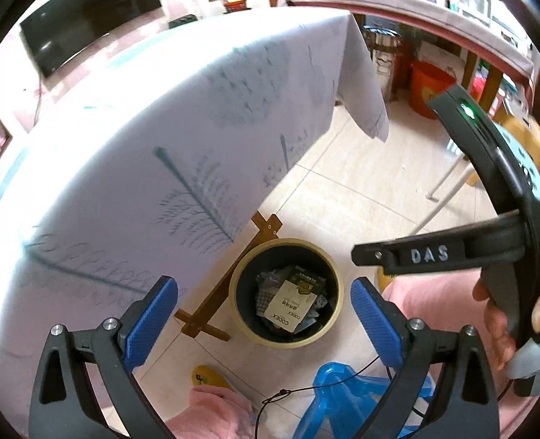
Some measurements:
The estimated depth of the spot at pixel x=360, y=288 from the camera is 10.9 cm.
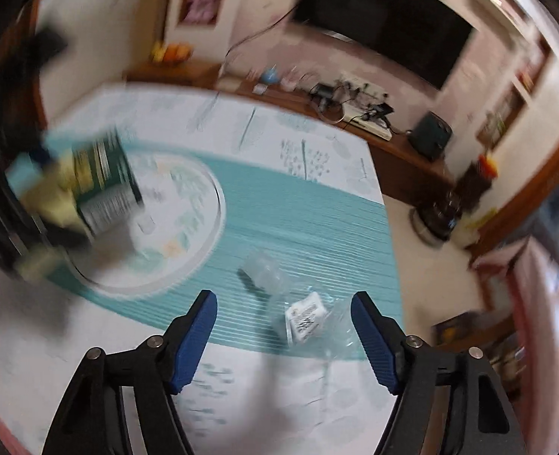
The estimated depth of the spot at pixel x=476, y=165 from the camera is 123.2 cm.
